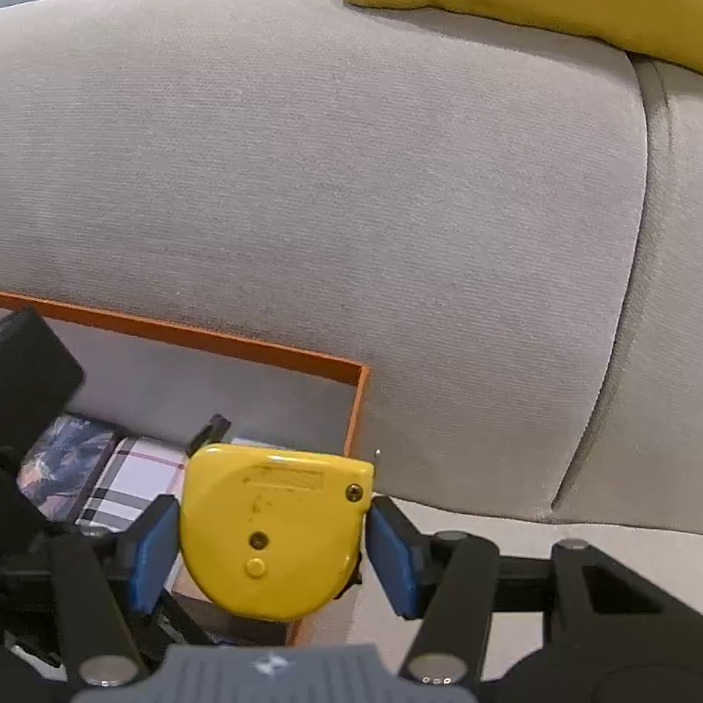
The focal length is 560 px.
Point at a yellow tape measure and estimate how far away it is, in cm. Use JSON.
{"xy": [270, 521], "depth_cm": 11.5}
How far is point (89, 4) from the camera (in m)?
0.276
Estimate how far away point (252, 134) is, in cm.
27.0
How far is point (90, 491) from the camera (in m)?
0.306
